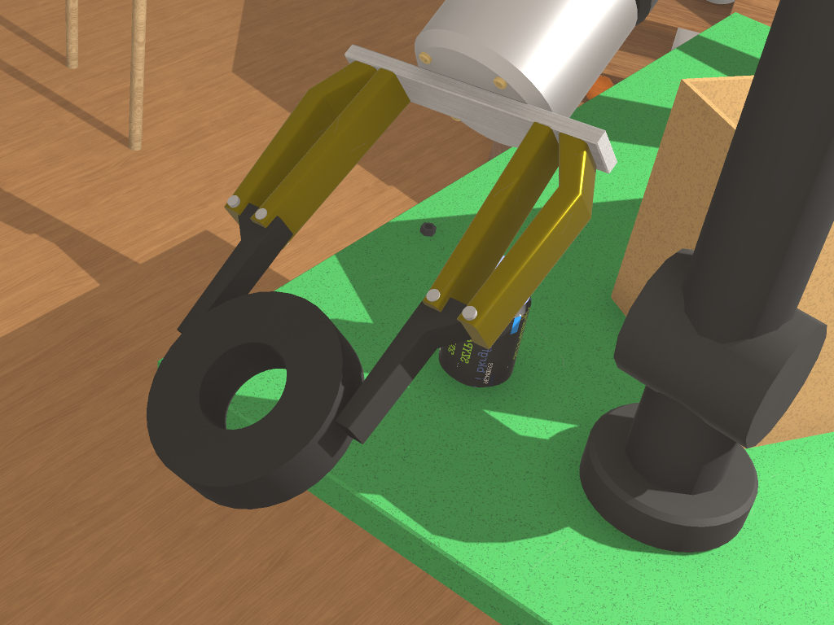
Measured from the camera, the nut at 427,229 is 116.0cm away.
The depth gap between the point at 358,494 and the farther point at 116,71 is 211.2cm.
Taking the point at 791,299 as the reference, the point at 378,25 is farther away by 263.8cm.
